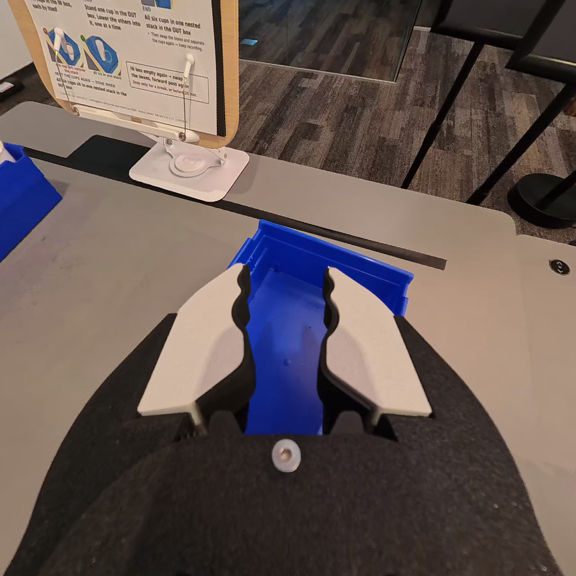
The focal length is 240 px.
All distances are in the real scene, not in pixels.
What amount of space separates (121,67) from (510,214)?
74.54 inches

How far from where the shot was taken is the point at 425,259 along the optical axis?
0.43 m

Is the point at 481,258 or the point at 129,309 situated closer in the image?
the point at 129,309

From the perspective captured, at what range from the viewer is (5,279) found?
0.40m

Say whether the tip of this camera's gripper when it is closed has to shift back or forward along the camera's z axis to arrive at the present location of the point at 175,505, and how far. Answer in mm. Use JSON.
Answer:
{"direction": "back", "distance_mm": 101}

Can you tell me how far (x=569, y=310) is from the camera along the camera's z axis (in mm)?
416

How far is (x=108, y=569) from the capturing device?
0.04m

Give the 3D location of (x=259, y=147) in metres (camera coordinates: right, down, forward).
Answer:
(-0.201, -0.998, 1.715)

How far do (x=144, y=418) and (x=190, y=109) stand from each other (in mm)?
412

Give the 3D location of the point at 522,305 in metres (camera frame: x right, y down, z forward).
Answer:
(0.377, 0.028, 0.388)

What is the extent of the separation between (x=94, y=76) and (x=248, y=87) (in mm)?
2263

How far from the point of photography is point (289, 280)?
0.40m

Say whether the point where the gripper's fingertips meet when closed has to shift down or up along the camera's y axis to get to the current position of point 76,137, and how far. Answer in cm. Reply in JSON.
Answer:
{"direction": "up", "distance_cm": 35.1}

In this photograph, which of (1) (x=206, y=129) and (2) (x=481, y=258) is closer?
(1) (x=206, y=129)

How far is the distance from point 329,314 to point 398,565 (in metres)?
0.07

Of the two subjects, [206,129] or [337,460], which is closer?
[337,460]

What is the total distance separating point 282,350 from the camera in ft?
1.15

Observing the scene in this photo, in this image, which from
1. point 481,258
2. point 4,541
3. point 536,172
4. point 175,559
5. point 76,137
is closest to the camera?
point 175,559

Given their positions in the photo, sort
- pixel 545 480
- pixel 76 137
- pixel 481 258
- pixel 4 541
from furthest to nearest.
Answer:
1. pixel 76 137
2. pixel 481 258
3. pixel 545 480
4. pixel 4 541

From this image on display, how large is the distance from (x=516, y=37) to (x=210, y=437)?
986mm

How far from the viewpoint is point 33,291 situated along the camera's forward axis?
39.3 centimetres

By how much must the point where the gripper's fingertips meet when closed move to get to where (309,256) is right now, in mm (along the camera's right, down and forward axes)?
(31, -36, 204)

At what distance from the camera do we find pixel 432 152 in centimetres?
168.0

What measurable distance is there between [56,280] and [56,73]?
12.46 inches

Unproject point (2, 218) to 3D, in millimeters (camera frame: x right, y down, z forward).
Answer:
(-474, -116, 402)

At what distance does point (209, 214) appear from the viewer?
472mm

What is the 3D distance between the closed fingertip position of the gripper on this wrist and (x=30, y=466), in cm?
40.8
